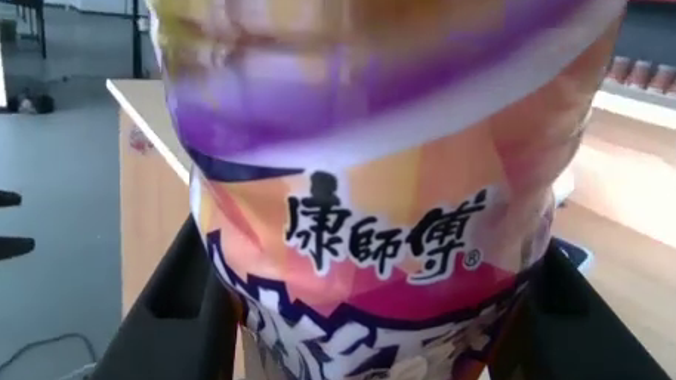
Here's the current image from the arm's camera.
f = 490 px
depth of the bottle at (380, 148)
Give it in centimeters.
6.0 cm
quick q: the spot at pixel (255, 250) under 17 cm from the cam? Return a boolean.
true
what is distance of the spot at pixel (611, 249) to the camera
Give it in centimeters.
61.3 cm
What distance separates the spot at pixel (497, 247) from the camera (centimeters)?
7.3 cm
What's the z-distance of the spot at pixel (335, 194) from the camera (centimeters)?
6.3 cm
